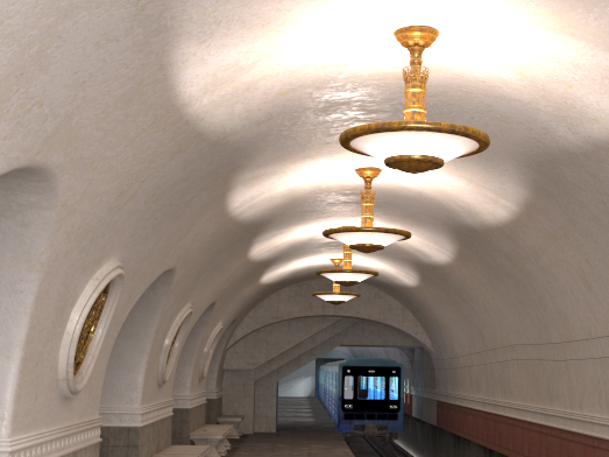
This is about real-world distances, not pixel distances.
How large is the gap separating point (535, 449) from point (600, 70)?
379 inches

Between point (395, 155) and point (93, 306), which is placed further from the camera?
point (93, 306)

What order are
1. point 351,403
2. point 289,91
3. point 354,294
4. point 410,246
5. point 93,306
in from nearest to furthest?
point 289,91 → point 93,306 → point 410,246 → point 354,294 → point 351,403

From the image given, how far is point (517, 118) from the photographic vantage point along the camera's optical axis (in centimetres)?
854

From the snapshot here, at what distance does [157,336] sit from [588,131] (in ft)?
23.9

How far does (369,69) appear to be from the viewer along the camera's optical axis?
7.86 metres

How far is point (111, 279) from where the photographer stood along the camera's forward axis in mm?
8799

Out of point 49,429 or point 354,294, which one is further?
point 354,294

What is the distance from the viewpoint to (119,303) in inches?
402

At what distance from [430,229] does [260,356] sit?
12.5 m

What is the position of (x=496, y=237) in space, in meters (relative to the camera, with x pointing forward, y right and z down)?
(13.04, 2.45, 0.11)

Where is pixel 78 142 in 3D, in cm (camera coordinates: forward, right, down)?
(624, -131, -49)

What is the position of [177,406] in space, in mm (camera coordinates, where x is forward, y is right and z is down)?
(19146, -2325, 3271)

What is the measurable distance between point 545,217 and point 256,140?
3.41 m

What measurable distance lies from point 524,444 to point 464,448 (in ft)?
22.0

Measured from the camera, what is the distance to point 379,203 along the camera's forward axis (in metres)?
14.1

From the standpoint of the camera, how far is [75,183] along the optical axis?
6730 mm

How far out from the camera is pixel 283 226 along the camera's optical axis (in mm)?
15185

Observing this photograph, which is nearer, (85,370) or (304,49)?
(304,49)

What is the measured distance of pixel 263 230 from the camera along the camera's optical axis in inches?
577

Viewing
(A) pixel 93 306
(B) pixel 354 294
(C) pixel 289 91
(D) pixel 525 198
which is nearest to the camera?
(C) pixel 289 91

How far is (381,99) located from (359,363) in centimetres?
2513

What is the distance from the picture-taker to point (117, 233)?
8557 millimetres
